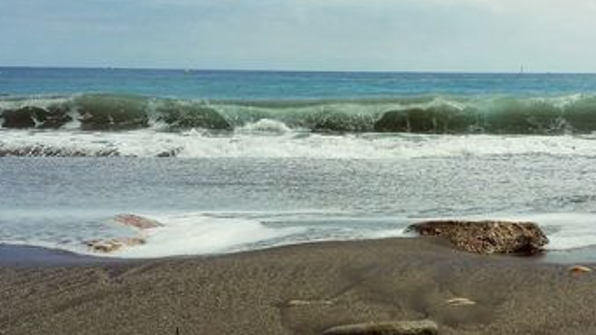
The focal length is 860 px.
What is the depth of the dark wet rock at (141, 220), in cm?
642.4
